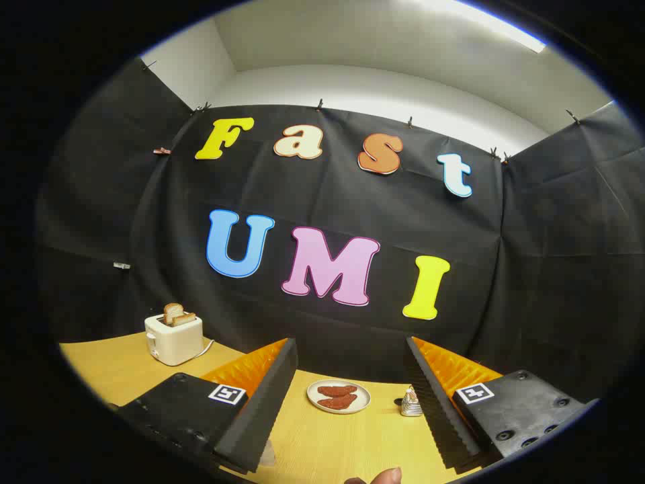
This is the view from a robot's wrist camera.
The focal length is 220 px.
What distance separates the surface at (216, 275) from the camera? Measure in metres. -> 0.859 metres
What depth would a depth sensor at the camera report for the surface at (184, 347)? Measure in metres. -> 0.534 metres
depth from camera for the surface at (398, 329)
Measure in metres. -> 0.738 metres
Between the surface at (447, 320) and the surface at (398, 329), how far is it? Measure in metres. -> 0.208 metres
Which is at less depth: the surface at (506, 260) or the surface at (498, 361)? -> The surface at (498, 361)
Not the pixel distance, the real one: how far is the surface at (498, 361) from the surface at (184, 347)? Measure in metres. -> 1.151 metres
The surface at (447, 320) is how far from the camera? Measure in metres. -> 0.717 metres
